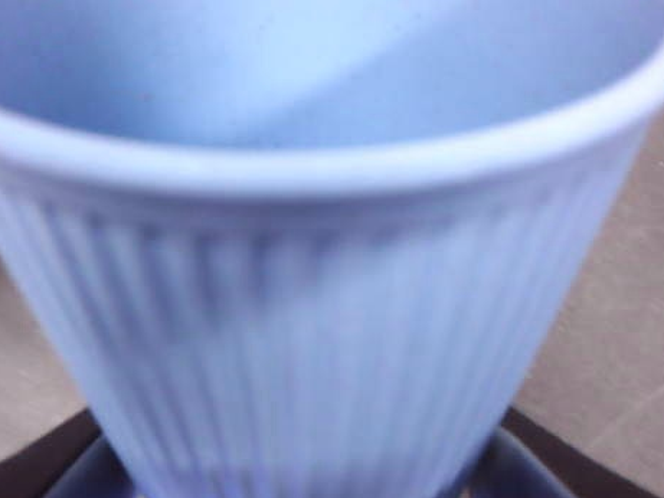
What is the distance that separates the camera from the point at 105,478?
9.8 cm

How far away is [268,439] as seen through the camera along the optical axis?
0.220ft

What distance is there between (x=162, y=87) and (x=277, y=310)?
6.6cm

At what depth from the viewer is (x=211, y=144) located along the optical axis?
0.11 meters

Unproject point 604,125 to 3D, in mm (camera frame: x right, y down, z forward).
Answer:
(20, -9, 50)

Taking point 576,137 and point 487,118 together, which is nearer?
point 576,137

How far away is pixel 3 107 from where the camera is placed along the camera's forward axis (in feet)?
0.26

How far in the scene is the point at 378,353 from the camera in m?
0.06

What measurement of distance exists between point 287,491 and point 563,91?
0.200 feet

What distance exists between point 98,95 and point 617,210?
0.57 metres

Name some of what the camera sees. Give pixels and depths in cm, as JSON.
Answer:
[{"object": "cup", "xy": [295, 291], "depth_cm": 5.2}]

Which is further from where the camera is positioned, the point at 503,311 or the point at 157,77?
the point at 157,77

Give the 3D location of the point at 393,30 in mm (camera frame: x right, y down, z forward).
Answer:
(10, -35, 106)

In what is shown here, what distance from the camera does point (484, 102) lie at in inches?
3.94

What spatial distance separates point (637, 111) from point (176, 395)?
4.8 centimetres

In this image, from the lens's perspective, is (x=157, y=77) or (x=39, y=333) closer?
(x=157, y=77)

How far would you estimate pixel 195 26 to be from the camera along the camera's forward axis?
0.10 metres

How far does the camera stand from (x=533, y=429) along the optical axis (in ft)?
0.34
